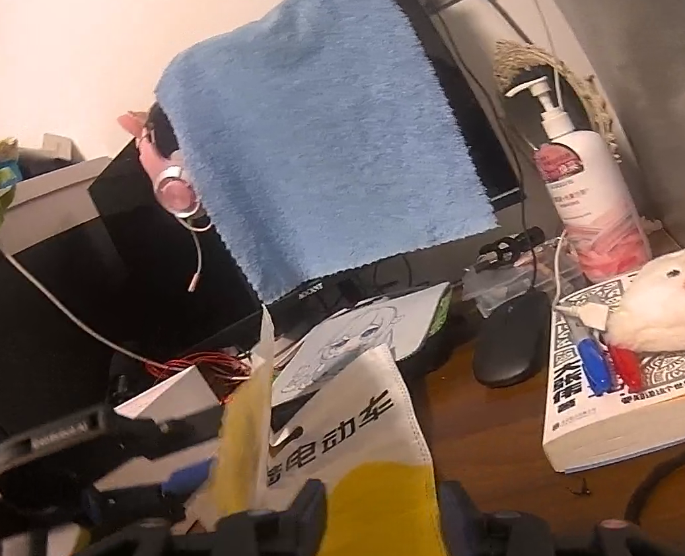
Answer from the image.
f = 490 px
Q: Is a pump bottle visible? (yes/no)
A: yes
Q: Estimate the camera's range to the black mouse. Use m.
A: 0.351
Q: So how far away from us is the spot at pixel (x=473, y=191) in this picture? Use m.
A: 0.531
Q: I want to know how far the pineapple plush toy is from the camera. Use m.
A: not in the image
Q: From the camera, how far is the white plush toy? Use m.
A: 0.194
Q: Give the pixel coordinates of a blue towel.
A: (x=327, y=142)
